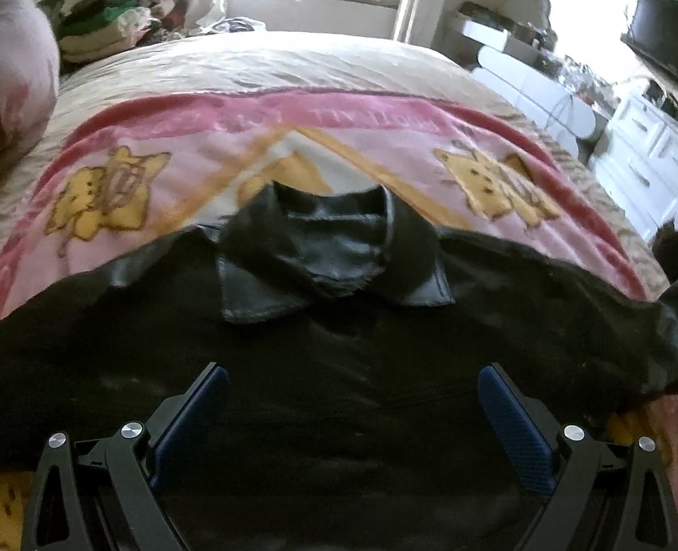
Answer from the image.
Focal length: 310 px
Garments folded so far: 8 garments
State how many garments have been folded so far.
So far, 8 garments have been folded.

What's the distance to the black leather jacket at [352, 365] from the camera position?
Its depth is about 212 mm.

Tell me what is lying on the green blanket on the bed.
The blanket is pink; a black jacket lies on it.

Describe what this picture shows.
A black, shiny collared jacket lies spread out on a bed over a pink blanket with yellow cartoon animals, with two gripper fingers in front and white drawers in the background.

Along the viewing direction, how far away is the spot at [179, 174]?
It's 341 mm away.

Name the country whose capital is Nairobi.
Kenya

